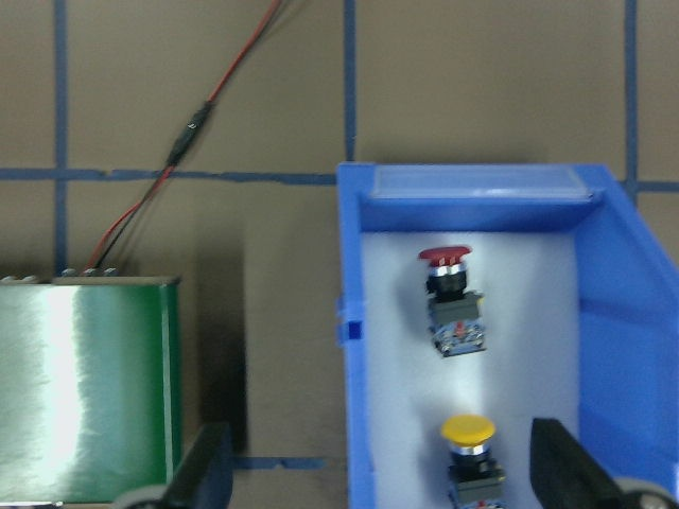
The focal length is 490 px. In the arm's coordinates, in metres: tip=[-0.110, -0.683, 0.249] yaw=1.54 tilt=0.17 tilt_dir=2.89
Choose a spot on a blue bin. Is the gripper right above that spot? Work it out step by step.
Blue bin: at (623, 285)
Going straight down, the gripper lands at: (356, 371)
Gap right in the picture: about 0.181 m
Gap up in the picture: about 0.043 m
Picture right, in the arm's axes = (cos(yaw), sin(yaw)) = (cos(1.54), sin(1.54)) = (0.031, 1.000)
Picture up, in the arm's axes = (-sin(yaw), cos(yaw)) = (-1.000, 0.031)
Move = gap right * picture right + gap up * picture up = 0.181 * (0.031, 1.000) + 0.043 * (-1.000, 0.031) = (-0.037, 0.182) m
Target = tip + move = (-0.110, -0.683) + (-0.037, 0.182) = (-0.147, -0.501) m
Distance to move = sqrt((-0.037)^2 + 0.182^2) = 0.186 m
Lined up (within 0.02 m)? 0.186 >= 0.02, so no
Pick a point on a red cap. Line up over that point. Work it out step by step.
Red cap: at (439, 257)
Going straight down, the gripper lands at: (356, 371)
Gap right in the picture: about 0.066 m
Gap up in the picture: about 0.066 m
Picture right, in the arm's axes = (cos(yaw), sin(yaw)) = (cos(1.54), sin(1.54)) = (0.031, 1.000)
Picture up, in the arm's axes = (-sin(yaw), cos(yaw)) = (-1.000, 0.031)
Move = gap right * picture right + gap up * picture up = 0.066 * (0.031, 1.000) + 0.066 * (-1.000, 0.031) = (-0.064, 0.068) m
Target = tip + move = (-0.110, -0.683) + (-0.064, 0.068) = (-0.174, -0.615) m
Distance to move = sqrt((-0.064)^2 + 0.068^2) = 0.093 m
Lined up already (within 0.02 m)? 0.093 >= 0.02, so no
